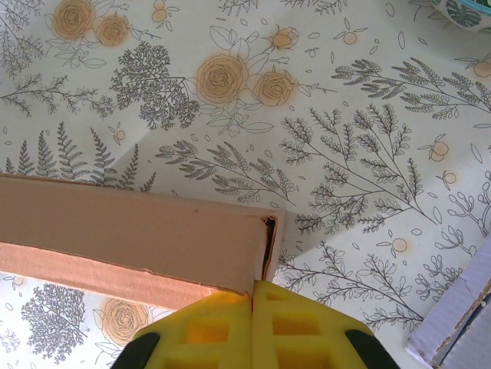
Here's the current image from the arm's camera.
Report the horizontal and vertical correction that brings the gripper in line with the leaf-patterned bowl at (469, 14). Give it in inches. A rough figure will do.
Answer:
right by 5, up by 3
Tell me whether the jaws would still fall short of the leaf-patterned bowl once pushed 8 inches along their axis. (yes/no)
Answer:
no
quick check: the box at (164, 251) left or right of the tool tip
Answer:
left
